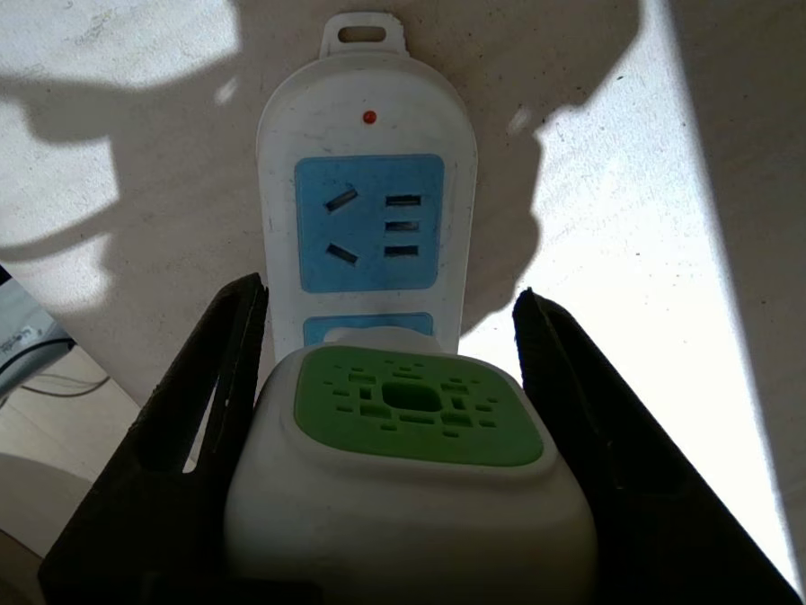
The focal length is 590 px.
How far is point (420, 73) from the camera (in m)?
0.130
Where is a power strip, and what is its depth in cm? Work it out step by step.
Position in the image: (365, 137)
Edges: (260, 189), (475, 179)
Span in pixels = √((475 - 260)² + (189 - 179)²) = 215 px
Physical span ≈ 5.1 cm
Distance from the camera = focal length × physical span / span in pixels = 590 × 5.1 / 215 = 14.0 cm
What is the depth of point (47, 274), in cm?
19.1
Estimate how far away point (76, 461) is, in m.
1.304
